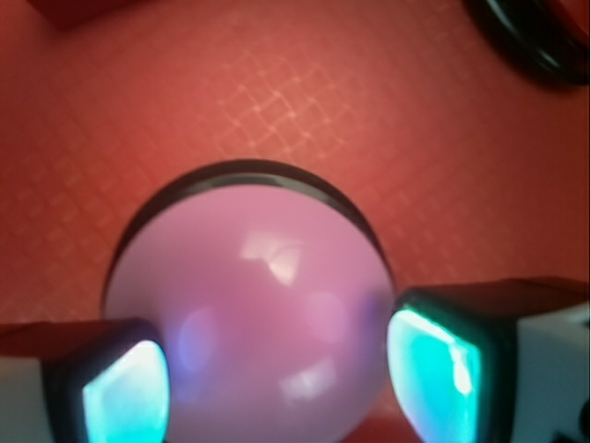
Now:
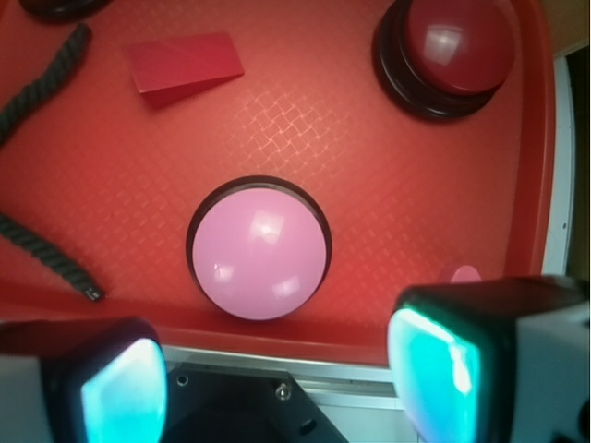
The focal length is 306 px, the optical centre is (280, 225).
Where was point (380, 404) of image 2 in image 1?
out of view
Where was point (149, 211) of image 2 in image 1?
[43, 225]
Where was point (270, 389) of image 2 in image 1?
out of view
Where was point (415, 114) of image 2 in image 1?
[518, 70]
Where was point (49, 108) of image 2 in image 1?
out of view
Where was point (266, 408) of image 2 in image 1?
out of view
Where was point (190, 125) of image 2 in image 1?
[123, 60]
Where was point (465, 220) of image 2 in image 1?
[578, 245]
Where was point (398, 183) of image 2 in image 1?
[494, 183]
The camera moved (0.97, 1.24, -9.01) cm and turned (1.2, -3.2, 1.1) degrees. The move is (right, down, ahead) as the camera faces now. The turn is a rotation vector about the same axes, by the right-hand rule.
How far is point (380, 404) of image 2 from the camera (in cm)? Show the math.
Match in image 1: out of view, so can't triangulate
Estimated depth: about 19.0 cm
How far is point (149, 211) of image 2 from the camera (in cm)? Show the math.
Match in image 1: (43, 225)
Lens distortion: too large to triangulate
Estimated depth: about 19.0 cm
